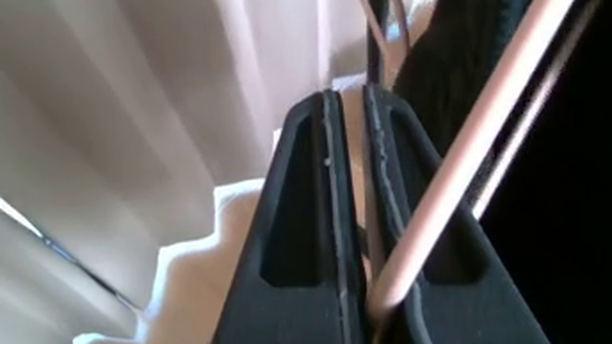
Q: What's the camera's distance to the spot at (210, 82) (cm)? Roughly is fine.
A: It's 92 centimeters away.
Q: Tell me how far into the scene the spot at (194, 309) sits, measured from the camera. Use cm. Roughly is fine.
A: It's about 120 centimeters away.
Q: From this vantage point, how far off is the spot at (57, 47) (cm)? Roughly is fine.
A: I'd estimate 68 centimeters.
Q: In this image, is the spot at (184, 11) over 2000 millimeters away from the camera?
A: no
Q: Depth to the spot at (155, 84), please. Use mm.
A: Roughly 834 millimeters from the viewpoint.
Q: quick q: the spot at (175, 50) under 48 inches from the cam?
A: yes
